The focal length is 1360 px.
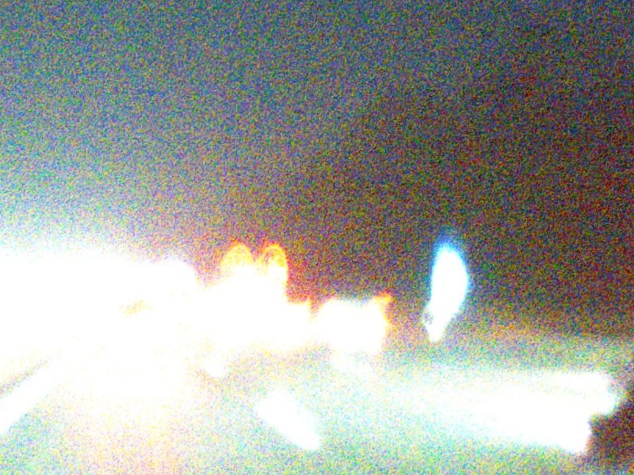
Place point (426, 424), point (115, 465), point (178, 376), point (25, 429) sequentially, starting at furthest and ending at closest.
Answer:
1. point (178, 376)
2. point (426, 424)
3. point (25, 429)
4. point (115, 465)

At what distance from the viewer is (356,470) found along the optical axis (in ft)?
42.8

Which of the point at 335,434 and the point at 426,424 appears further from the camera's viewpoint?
the point at 426,424

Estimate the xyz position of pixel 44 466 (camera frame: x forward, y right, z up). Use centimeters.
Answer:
(1254, -255, -205)

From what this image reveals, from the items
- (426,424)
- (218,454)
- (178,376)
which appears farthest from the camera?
(178,376)

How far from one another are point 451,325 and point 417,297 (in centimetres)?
205

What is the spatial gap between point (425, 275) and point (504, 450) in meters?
52.0

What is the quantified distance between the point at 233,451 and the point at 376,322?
109 feet

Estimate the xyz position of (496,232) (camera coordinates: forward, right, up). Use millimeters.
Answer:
(66698, 8568, 174)

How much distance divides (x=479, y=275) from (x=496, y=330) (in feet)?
8.79

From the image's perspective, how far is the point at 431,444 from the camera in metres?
15.4

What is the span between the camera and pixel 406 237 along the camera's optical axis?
66.8m

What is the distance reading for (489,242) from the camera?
218ft

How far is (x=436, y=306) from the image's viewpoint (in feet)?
219

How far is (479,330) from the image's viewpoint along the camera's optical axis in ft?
218

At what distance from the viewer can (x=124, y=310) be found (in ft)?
95.8

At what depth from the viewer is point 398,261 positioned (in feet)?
219

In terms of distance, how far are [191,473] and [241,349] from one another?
41.2 metres

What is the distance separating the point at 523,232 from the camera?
66206mm

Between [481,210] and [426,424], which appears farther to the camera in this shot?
[481,210]

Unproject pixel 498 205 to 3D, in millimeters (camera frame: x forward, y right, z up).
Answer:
(66722, 8670, 1417)

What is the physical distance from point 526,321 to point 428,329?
15.2 feet
